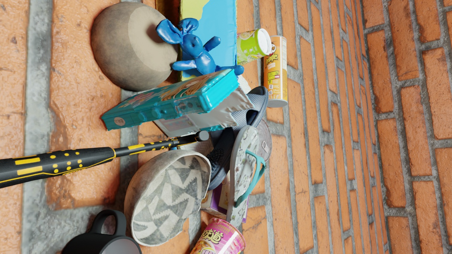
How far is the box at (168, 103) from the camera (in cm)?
53.9
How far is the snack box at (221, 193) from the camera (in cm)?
77.0
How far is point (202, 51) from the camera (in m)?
0.572
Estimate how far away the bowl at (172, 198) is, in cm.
56.4
